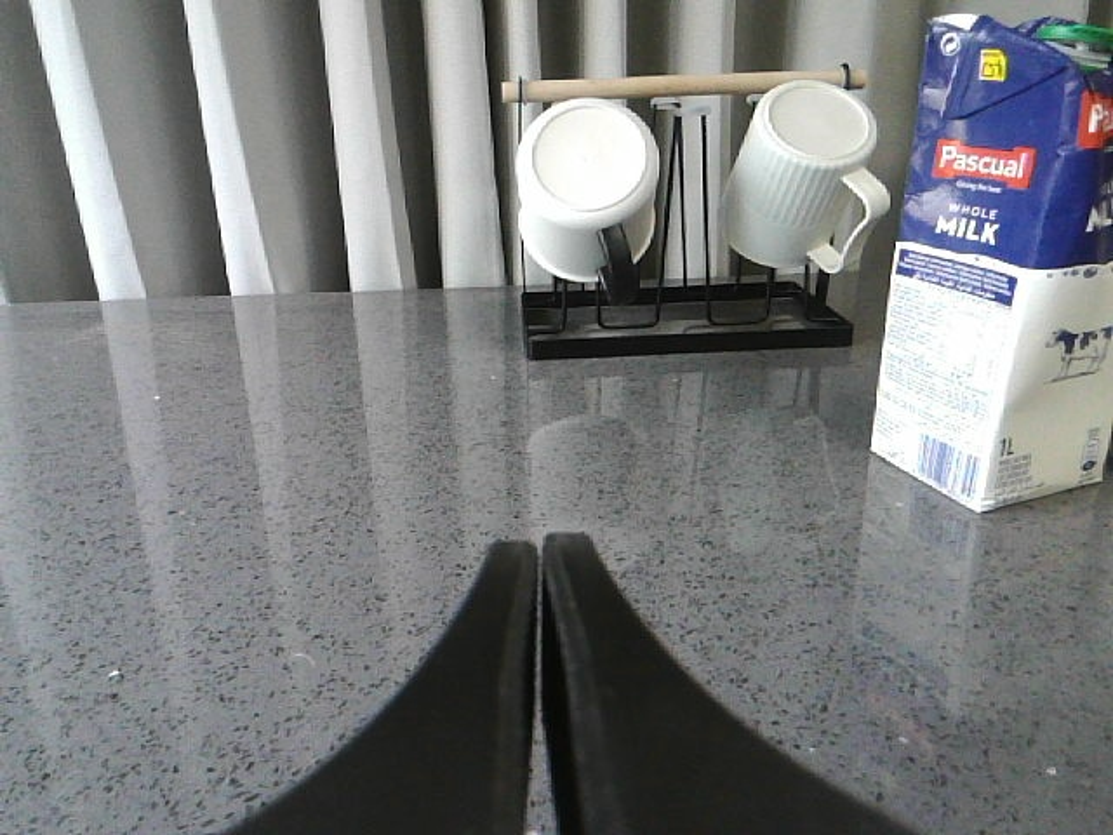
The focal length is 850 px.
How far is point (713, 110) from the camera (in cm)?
66.6
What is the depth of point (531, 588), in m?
0.097
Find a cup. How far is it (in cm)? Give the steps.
Position in the image: (797, 174)
Opposite edges: (780, 267), (847, 92)
Size in pixels = √((847 - 780)² + (267 - 92)²) = 187 px
Actual size ≈ 11.6 cm
Distance = focal length · actual size / size in pixels = 850 · 11.6 / 187 = 52.7 cm
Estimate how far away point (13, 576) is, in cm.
35.4
